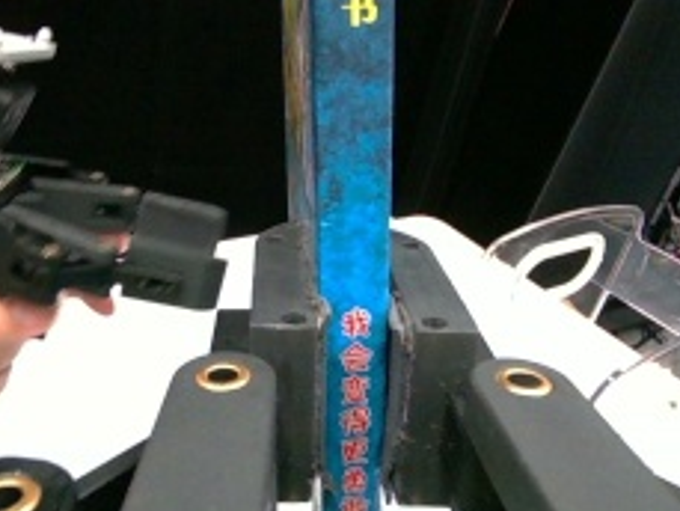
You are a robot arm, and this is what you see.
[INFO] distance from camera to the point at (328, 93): 7.7 cm
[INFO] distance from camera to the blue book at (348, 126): 7.9 cm
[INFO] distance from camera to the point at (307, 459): 8.2 cm
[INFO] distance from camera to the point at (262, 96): 120.4 cm
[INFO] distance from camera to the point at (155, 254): 22.7 cm
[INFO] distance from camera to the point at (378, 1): 7.4 cm
